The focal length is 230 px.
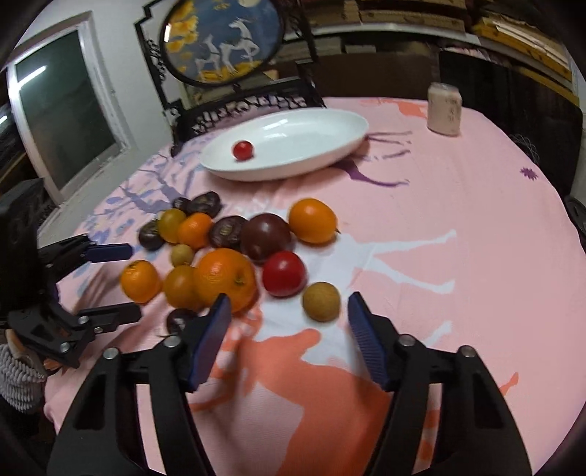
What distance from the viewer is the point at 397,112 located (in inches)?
15.65

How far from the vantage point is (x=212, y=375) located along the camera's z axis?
120mm

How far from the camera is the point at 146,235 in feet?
0.716

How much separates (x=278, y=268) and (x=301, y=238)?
43 millimetres

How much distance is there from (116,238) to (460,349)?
40.0cm

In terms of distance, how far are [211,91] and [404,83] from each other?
1183 mm

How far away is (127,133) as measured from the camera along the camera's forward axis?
1005mm

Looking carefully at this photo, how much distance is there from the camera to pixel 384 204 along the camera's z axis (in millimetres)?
202

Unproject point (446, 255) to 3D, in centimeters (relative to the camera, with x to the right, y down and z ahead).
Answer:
(12.2, 1.3, 14.5)

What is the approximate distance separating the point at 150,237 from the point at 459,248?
0.303 meters

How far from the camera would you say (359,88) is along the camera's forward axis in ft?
2.974

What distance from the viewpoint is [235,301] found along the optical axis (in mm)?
138

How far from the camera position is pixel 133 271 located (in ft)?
0.529

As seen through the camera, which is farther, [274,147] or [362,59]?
[362,59]

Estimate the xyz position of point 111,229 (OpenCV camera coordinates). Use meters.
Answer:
(-0.309, -0.018, 0.301)

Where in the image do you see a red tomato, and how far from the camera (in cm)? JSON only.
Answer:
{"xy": [284, 273], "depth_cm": 14.3}

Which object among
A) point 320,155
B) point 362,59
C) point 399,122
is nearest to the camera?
point 320,155

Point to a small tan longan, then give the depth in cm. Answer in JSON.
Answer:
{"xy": [321, 301], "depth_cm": 12.9}

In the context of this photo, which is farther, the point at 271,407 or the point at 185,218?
the point at 185,218
